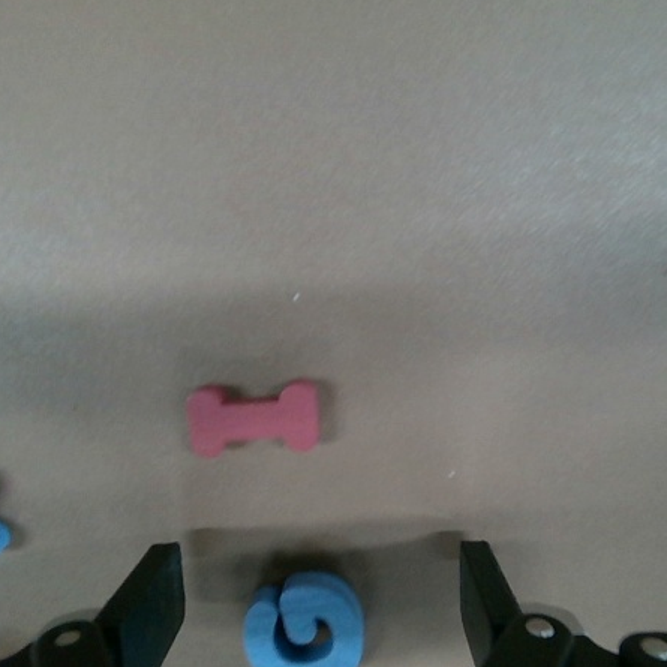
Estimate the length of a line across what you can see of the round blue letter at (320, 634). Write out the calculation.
Real size ≈ 3.2 cm
Edges: (243, 634), (364, 634)
Size in pixels = 364 - 243 = 121 px
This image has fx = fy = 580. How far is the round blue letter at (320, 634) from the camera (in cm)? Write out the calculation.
Depth = focal length · real size / size in pixels = 580 · 3.2 / 121 = 15.3 cm
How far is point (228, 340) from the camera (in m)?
0.15
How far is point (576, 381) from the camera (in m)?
0.15
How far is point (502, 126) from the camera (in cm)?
14.0
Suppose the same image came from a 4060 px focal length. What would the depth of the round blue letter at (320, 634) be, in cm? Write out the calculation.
Depth = focal length · real size / size in pixels = 4060 · 3.2 / 121 = 107.4 cm
